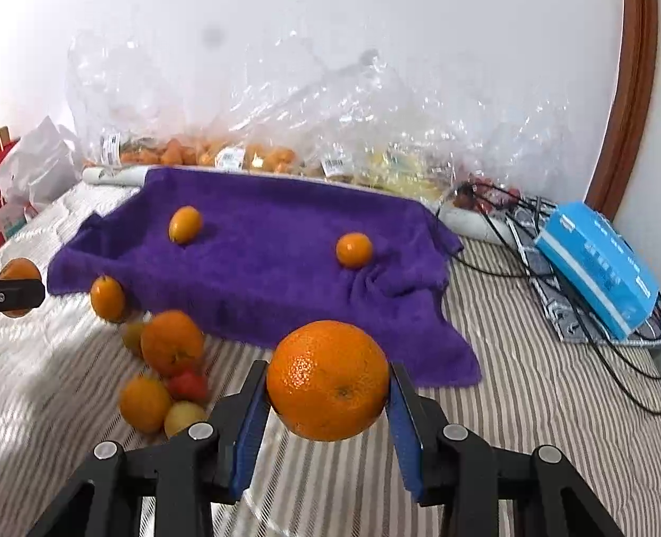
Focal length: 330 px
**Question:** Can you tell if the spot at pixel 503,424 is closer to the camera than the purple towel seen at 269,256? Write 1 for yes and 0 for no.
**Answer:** 1

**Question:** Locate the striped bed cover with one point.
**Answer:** 555,408

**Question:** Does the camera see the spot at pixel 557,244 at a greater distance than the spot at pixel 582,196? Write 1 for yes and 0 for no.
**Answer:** 0

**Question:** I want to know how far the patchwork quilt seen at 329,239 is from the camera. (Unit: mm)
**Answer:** no patchwork quilt visible

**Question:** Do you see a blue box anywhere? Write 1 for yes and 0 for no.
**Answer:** 1

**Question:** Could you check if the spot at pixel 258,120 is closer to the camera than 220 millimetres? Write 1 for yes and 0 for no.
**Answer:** 0

